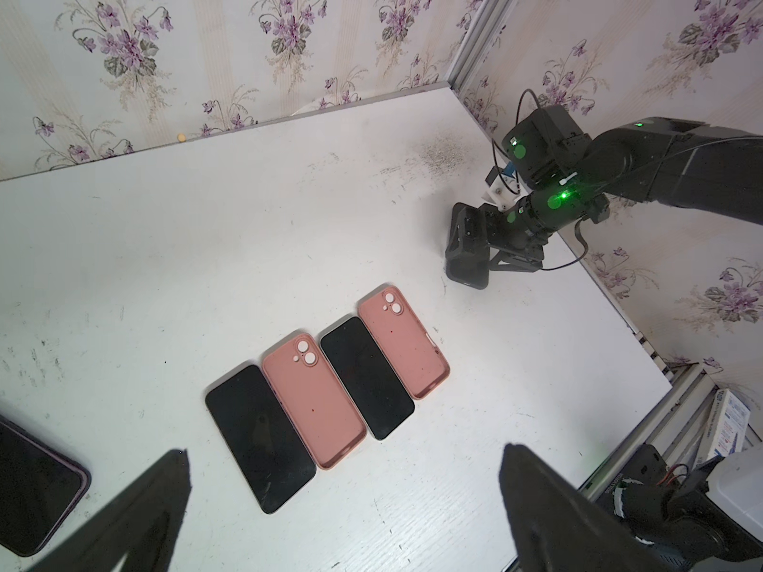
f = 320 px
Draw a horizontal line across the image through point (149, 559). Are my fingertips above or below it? Above
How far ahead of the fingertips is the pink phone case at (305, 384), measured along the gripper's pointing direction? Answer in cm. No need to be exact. About 26 cm
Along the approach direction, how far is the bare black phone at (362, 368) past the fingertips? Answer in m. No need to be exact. About 0.28 m
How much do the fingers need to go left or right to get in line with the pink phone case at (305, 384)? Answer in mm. 57 mm to the left
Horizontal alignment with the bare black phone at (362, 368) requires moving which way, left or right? Right
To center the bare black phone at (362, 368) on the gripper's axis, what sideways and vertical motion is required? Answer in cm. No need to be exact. 2 cm to the right, 21 cm down
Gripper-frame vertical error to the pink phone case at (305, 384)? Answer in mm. 212 mm down
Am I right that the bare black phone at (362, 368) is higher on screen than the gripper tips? Yes
